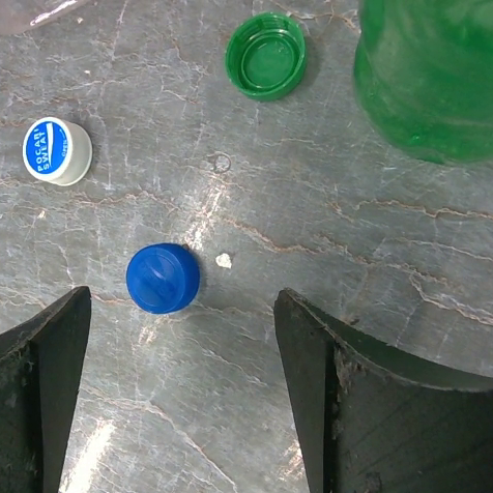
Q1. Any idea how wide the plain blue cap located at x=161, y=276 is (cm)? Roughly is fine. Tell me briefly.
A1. It's about 3 centimetres across.

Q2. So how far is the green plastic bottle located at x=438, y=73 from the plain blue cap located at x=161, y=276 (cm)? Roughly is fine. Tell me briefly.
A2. Approximately 12 centimetres.

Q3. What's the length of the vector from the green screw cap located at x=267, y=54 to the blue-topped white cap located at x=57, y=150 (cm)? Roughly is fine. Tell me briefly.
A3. I'd say 10 centimetres.

